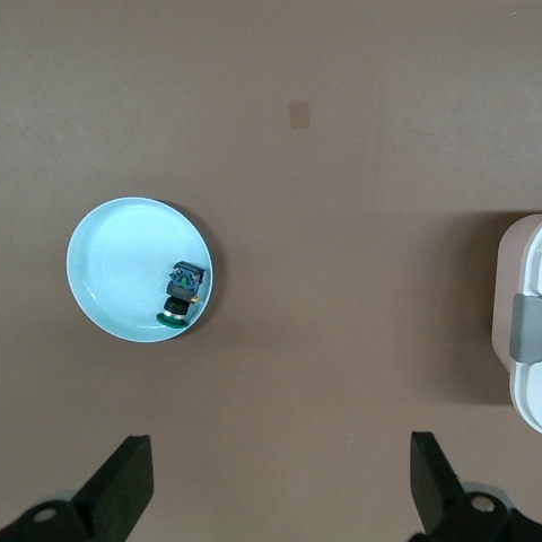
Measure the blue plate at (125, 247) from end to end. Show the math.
Physical size: about 18.5 cm
Edges: (67, 269), (211, 269)
Size in the image = 211 - 67 = 144 px
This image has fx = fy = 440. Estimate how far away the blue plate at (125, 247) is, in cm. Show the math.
Distance from the camera = focal length * physical size / size in the image = 440 * 18.5 / 144 = 56.5 cm
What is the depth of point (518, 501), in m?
0.615
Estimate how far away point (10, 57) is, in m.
0.521
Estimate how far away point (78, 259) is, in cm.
55.8
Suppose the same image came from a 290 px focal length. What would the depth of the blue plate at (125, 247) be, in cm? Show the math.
Distance from the camera = focal length * physical size / size in the image = 290 * 18.5 / 144 = 37.3 cm
